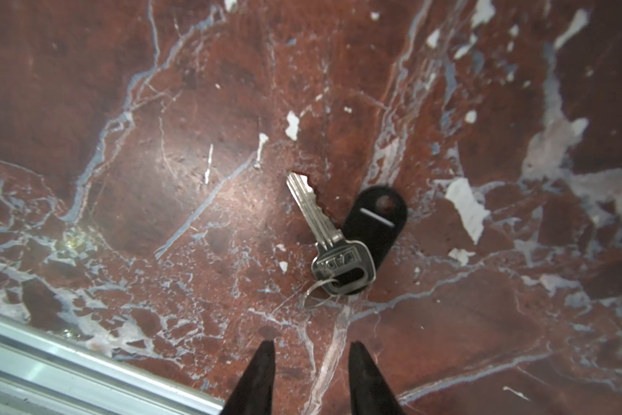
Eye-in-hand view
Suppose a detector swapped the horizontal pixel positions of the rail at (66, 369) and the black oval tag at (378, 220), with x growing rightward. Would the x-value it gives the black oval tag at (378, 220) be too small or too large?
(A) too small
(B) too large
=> (A) too small
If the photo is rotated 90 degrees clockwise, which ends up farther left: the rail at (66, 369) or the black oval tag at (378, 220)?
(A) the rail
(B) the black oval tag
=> (A) the rail
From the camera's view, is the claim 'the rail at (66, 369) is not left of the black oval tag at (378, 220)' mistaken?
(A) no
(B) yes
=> (B) yes
